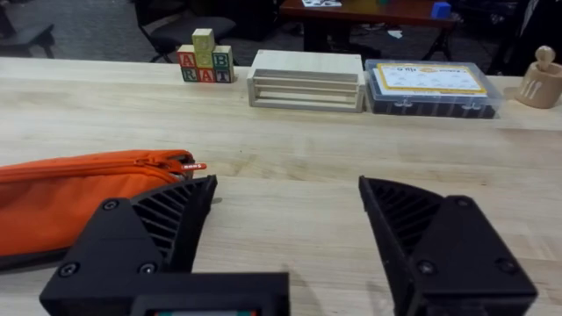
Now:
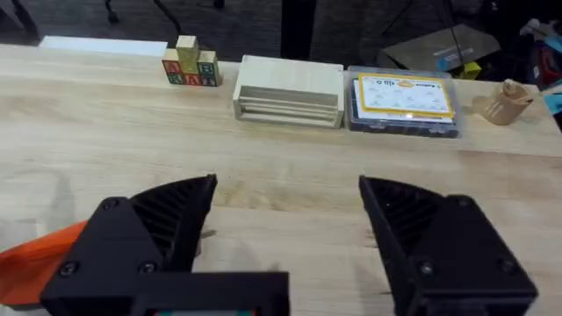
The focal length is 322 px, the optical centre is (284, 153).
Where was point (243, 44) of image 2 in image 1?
hidden
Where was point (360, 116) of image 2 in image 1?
[383, 93]
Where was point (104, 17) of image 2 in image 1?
hidden
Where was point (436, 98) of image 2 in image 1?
[464, 79]
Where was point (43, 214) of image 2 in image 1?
hidden
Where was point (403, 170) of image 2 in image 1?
[439, 145]
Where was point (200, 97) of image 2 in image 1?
[214, 90]
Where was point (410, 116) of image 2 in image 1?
[438, 92]
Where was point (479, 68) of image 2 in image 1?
hidden
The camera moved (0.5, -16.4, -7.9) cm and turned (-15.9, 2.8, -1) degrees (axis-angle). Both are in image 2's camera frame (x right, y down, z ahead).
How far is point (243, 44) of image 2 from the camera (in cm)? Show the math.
Match in image 1: hidden, so can't triangulate
Depth ≈ 213.2 cm
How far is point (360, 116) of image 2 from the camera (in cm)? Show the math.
Match in image 1: (383, 93)
Lens distortion: small
Corrected for the turn = (383, 93) rotated by (15.9, -2.8, 1) degrees = (376, -4)
Disparity in y = -4 − 116 = -120 px
Pixels from centre = -4 − 153 = -157 px
Depth = (focal length × move down − pixels from centre × move ahead) ÷ disparity = (322 × (-16.4) − (-157) × (-7.9)) ÷ (-120) = (-5280.8 − 1240.3) ÷ (-120) = -6521.1 ÷ (-120) = 54.3 cm
